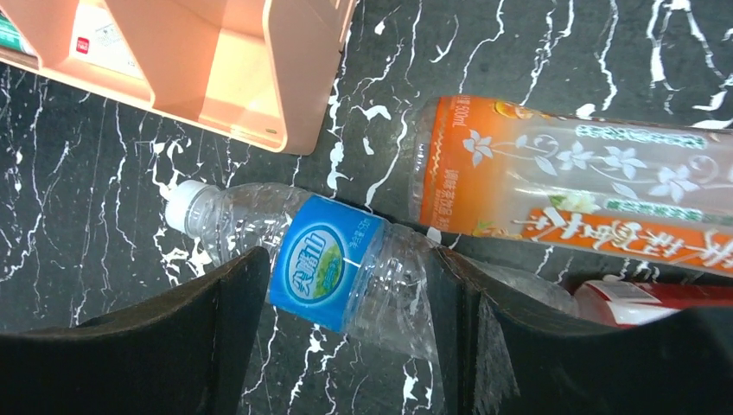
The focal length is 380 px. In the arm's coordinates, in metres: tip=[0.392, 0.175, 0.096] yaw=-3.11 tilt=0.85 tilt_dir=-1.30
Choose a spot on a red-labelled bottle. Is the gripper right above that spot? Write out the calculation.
Red-labelled bottle: pixel (640, 303)
Going straight down, the gripper lands at: (362, 245)
Error right in the picture: about 0.119 m
Error up in the picture: about -0.022 m
Picture right, in the arm's axes = (cos(yaw), sin(yaw)) = (cos(-3.11), sin(-3.11)) = (-1.000, -0.032)
Picture up, in the arm's axes = (-sin(yaw), cos(yaw)) = (0.032, -1.000)
Move = error right * picture right + error up * picture up = 0.119 * (-1.000, -0.032) + (-0.022) * (0.032, -1.000) = (-0.120, 0.018) m
New position = tip + move = (0.392, 0.175) + (-0.120, 0.018) = (0.272, 0.193) m
Length of the move = sqrt((-0.120)^2 + 0.018^2) = 0.121 m
Lined up (within 0.02 m)? 0.121 >= 0.02, so no
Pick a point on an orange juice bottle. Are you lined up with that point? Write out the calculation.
Orange juice bottle: pixel (570, 185)
Going straight down, the gripper lands at: (362, 245)
Error right in the picture: about 0.086 m
Error up in the picture: about 0.027 m
Picture right, in the arm's axes = (cos(yaw), sin(yaw)) = (cos(-3.11), sin(-3.11)) = (-1.000, -0.032)
Picture up, in the arm's axes = (-sin(yaw), cos(yaw)) = (0.032, -1.000)
Move = error right * picture right + error up * picture up = 0.086 * (-1.000, -0.032) + 0.027 * (0.032, -1.000) = (-0.085, -0.030) m
New position = tip + move = (0.392, 0.175) + (-0.085, -0.030) = (0.307, 0.145) m
Length of the move = sqrt((-0.085)^2 + (-0.030)^2) = 0.090 m
Lined up (within 0.02 m)? 0.090 >= 0.02, so no
